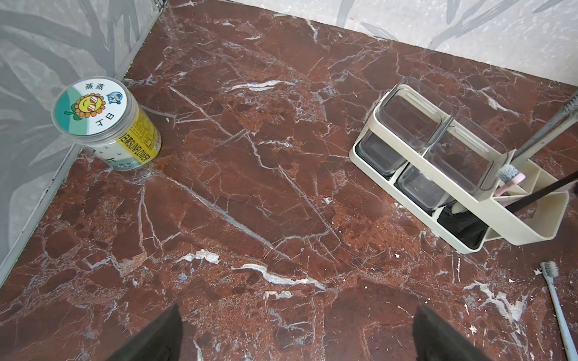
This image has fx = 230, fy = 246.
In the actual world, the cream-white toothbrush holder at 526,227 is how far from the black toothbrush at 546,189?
Around 5.0 cm, point to point.
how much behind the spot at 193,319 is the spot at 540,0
12.3 cm.
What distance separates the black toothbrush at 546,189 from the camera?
Estimated at 24.4 cm.
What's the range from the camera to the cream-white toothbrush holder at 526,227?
That's 23.4 cm.
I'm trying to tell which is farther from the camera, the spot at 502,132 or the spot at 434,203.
Looks like the spot at 502,132.
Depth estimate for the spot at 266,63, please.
Looks like 43.7 cm.
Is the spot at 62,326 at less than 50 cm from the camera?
yes
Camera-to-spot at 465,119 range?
Roughly 42.7 cm.
